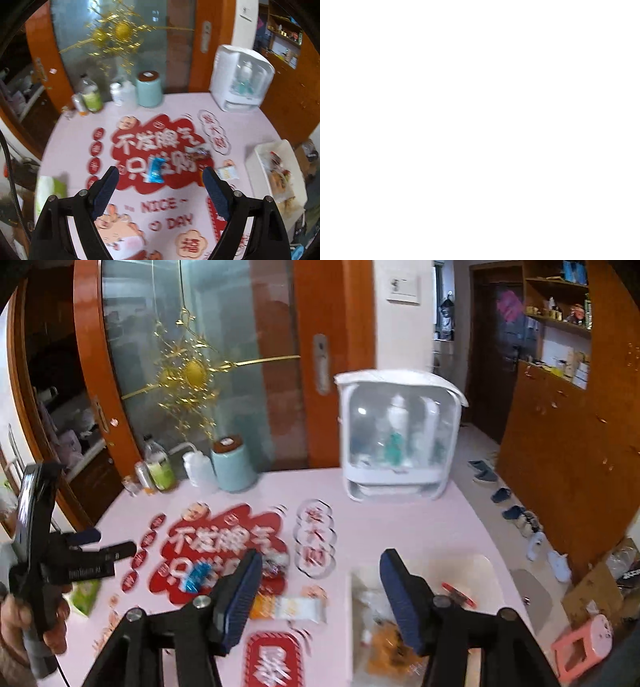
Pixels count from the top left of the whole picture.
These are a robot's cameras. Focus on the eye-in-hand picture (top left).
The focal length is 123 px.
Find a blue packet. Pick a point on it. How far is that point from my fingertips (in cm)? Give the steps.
Where the fingertips would meet: pixel (158, 167), depth ~ 13.1 cm
Blue packet: pixel (155, 170), depth ~ 33.4 cm
Ahead = object depth - fingertip depth = 33.4 - 13.1 = 20.3 cm
Right of the fingertips ~ -1.1 cm
Down from the fingertips ~ 6.2 cm
Total distance = sqrt(ahead**2 + right**2 + down**2) = sqrt(20.3**2 + (-1.1)**2 + 6.2**2) = 21.3 cm
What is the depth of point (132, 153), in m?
0.392
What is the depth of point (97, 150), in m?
0.397
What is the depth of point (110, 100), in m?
0.585
